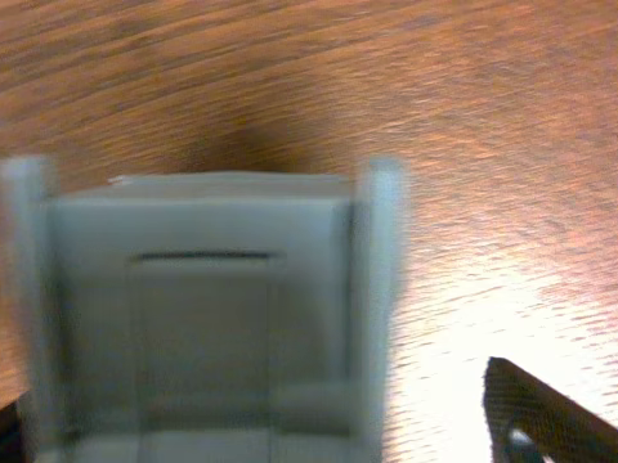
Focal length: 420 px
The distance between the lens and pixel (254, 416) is 6.1 cm.
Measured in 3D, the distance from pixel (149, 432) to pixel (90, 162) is 7.5 cm.
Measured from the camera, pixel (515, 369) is 8.8 cm away.
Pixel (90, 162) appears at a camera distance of 10.7 cm.
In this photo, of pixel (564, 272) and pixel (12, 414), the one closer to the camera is pixel (12, 414).
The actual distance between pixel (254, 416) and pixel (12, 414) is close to 4.1 cm.
